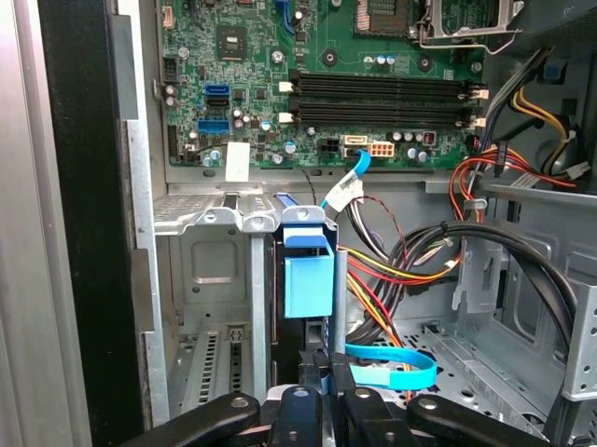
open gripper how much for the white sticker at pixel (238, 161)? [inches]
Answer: 0.5 in.
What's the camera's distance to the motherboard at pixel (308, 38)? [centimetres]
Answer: 26.8 cm.
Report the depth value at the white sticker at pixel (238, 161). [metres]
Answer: 0.221 m.
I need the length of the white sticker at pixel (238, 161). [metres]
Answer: 0.024 m.
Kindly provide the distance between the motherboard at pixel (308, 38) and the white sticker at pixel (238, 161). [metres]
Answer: 0.118 m.
